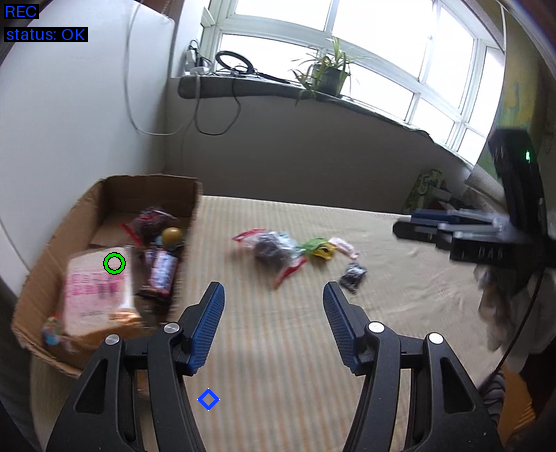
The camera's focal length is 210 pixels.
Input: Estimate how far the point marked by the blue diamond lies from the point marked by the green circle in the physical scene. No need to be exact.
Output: ~0.16 m
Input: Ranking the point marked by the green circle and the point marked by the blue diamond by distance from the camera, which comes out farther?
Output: It would be the point marked by the green circle.
